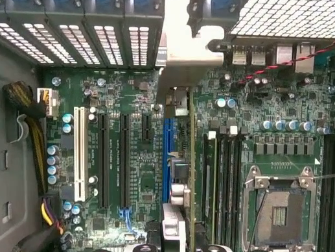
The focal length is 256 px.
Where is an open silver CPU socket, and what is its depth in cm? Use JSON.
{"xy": [279, 214], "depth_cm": 25.9}
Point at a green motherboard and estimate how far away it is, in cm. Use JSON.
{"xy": [114, 92], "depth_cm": 24.1}
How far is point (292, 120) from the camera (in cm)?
25.4
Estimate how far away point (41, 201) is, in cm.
24.5
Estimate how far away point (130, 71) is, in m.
0.241
